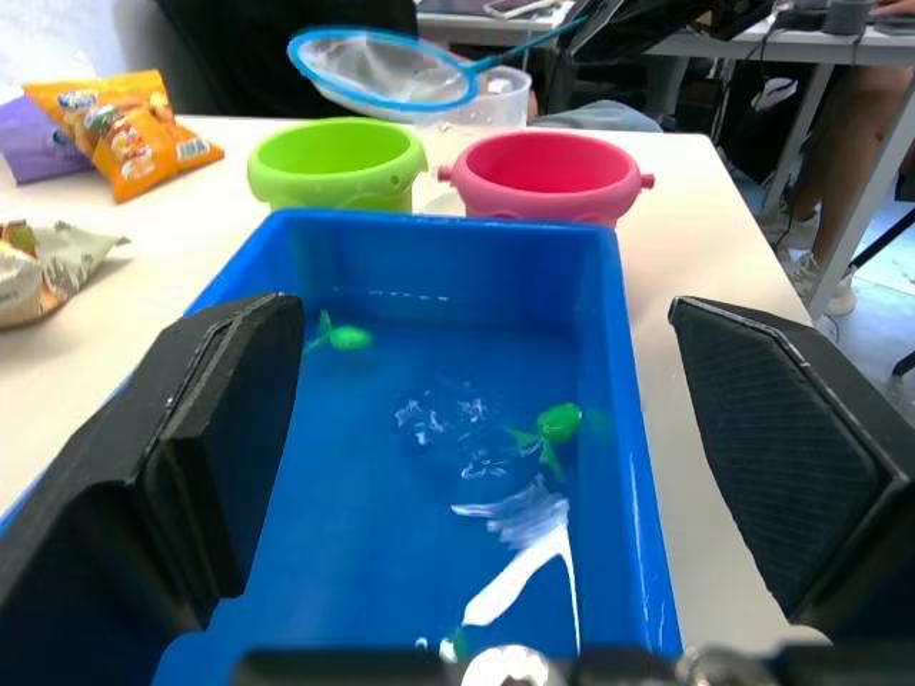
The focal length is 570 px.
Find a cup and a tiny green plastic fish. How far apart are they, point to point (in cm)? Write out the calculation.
Cup: pixel (325, 150), depth ≈ 40.8 cm
Tiny green plastic fish: pixel (558, 425), depth ≈ 26.4 cm
Offset in the image plane ≈ 22.7 cm
Depth offset = 40.8 − 26.4 = 14.4 cm
Straight-line distance = √(offset in the image plane² + depth offset²) = √(22.7² + 14.4²) = 26.9 cm
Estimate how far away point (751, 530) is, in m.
0.077
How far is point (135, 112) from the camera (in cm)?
54.7
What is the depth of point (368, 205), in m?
0.341
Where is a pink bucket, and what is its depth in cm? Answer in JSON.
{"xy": [525, 175], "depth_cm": 39.8}
